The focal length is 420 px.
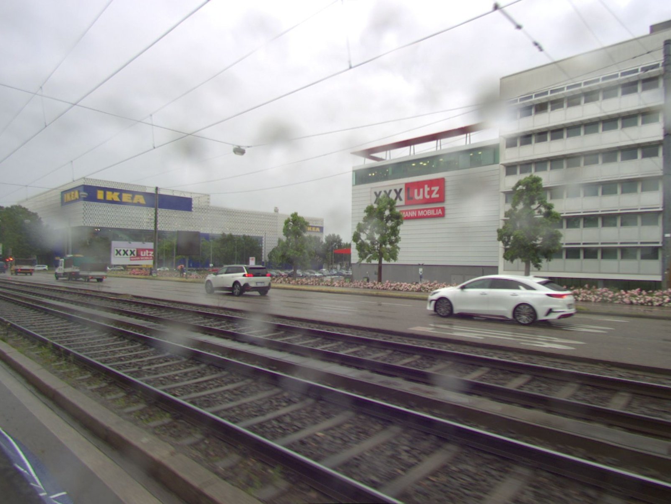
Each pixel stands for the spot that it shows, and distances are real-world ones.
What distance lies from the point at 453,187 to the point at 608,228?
34.3 m

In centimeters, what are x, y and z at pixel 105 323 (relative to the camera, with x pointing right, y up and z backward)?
(-650, -197, -1222)

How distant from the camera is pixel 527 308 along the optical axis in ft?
38.7

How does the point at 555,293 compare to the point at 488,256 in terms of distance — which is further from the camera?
the point at 488,256

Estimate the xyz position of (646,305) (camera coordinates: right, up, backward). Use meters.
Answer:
(13.29, -2.22, -17.28)

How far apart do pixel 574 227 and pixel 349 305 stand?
38935 millimetres

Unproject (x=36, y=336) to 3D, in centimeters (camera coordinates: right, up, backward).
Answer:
(-648, -179, -944)

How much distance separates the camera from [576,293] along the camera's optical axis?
11.5m

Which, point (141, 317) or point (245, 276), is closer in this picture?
point (141, 317)

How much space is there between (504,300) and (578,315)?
1.96 metres

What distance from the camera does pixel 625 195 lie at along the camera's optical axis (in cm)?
4266

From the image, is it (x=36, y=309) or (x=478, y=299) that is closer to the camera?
(x=478, y=299)

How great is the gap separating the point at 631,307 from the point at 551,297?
9.35m

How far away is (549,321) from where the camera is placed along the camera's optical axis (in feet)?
37.9

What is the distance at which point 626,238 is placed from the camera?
140 feet

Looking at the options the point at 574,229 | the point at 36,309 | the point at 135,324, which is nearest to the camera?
the point at 135,324

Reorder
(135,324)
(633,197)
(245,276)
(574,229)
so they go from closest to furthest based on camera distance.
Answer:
(135,324)
(245,276)
(633,197)
(574,229)

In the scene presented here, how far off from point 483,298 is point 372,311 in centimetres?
442

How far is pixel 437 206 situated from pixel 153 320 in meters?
71.2

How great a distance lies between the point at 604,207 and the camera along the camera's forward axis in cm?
4407

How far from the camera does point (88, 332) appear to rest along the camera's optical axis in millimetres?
10917

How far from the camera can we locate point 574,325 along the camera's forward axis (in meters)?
11.7

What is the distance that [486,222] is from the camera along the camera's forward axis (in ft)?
234
